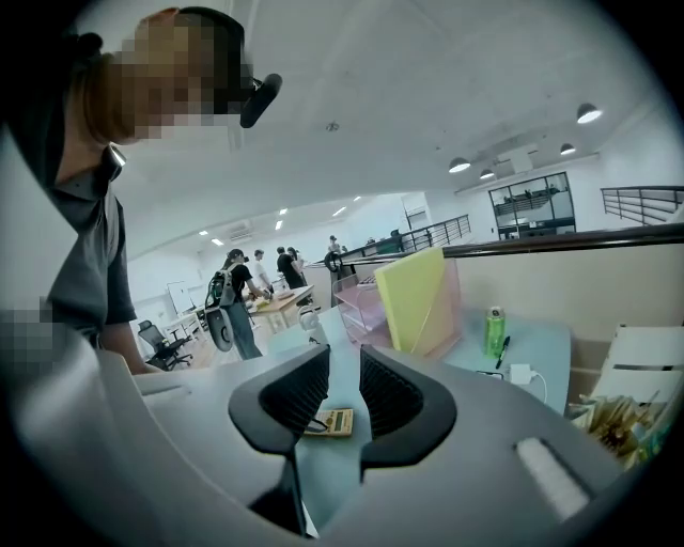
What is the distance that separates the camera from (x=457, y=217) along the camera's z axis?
5334 millimetres

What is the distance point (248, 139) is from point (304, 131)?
1028mm

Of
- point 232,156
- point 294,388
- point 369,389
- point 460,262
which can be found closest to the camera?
point 294,388

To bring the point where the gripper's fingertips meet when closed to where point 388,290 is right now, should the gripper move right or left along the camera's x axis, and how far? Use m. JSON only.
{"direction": "right", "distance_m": 0.120}

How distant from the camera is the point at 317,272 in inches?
86.35

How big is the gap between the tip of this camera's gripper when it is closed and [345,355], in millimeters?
603

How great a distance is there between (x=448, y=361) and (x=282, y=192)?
306.2cm

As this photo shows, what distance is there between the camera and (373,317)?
44.7 cm

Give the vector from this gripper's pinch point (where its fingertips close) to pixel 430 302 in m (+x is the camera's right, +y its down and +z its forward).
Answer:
(0.269, 0.049, 0.339)

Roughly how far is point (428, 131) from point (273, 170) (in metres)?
3.553

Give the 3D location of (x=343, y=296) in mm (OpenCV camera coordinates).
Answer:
(3, 101, 586)

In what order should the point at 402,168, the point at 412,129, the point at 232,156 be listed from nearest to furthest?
the point at 232,156 → the point at 412,129 → the point at 402,168

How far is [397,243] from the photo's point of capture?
3.961 m

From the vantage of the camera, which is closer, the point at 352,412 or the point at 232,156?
the point at 352,412

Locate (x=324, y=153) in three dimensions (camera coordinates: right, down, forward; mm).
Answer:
(-359, -2263, 2751)

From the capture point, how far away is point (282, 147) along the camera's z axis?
244.1 centimetres

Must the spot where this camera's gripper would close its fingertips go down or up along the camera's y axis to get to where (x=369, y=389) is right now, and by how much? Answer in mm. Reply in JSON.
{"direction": "down", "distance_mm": 25}

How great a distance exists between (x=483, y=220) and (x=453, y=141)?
3494 mm

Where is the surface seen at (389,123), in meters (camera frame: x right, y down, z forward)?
(0.968, -3.016, 2.597)

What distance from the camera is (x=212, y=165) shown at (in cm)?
201.6

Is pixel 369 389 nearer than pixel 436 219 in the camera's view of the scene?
Yes

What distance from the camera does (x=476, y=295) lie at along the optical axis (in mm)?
550

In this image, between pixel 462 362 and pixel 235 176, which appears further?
pixel 235 176

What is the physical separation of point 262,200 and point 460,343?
3.054 m

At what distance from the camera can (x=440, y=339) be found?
0.480 meters

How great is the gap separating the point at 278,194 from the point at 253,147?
101.4 cm

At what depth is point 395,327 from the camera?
40.8 cm
